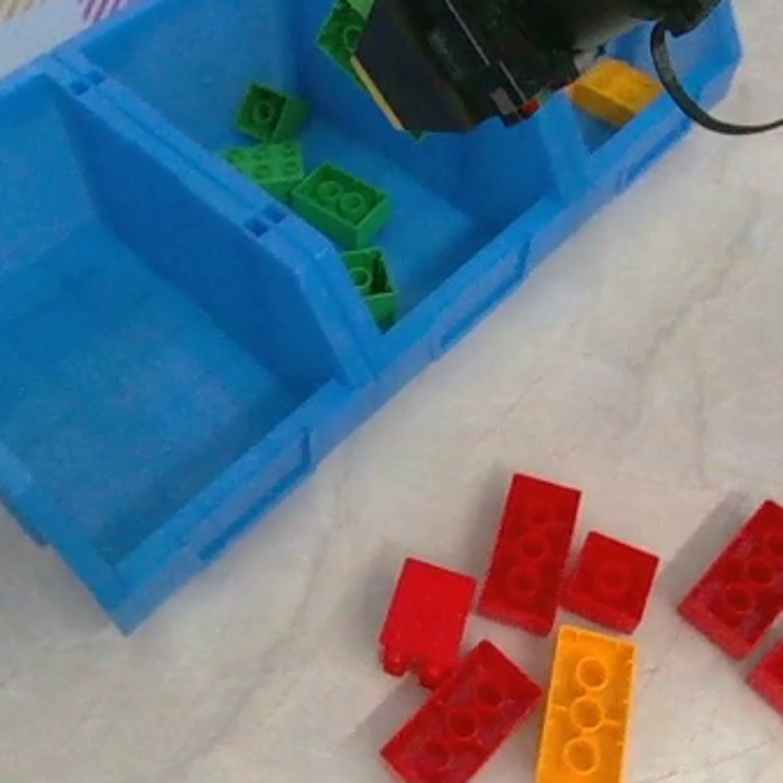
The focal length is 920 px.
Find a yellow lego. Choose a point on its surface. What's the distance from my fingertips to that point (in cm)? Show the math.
Where the fingertips would meet: pixel (331, 664), depth ≈ 9.3 cm
Yellow lego: pixel (586, 716), depth ≈ 36.1 cm
Forward = object depth - fingertip depth = 36.1 - 9.3 = 26.8 cm
Right of the fingertips ≈ 10.4 cm
Down from the fingertips ≈ 12.3 cm
Distance = √(forward² + right² + down²) = √(26.8² + 10.4² + 12.3²) = 31.3 cm
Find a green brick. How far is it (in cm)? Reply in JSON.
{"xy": [333, 200], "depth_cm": 52.0}
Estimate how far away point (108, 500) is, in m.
0.446
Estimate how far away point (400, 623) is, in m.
0.373
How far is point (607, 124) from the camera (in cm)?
56.0
